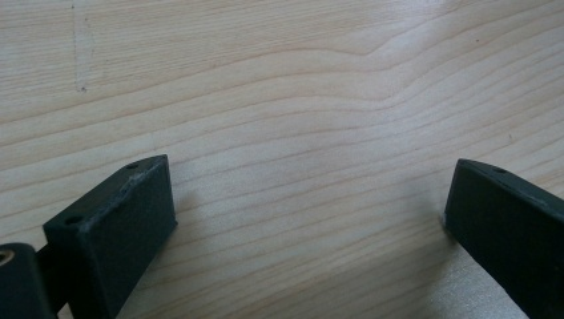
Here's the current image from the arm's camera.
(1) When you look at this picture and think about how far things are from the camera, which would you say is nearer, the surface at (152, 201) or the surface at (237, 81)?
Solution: The surface at (152, 201) is in front.
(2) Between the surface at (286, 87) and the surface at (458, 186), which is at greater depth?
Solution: My answer is the surface at (286, 87).
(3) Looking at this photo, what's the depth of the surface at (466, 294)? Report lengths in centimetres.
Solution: Roughly 8.9 cm.
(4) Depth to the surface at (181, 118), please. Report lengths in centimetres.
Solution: Somewhere near 11.5 cm.
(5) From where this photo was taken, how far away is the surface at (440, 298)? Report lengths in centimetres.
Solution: Maybe 8.9 cm.
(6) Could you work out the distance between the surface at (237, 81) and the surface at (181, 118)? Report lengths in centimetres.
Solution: About 2.8 cm apart.
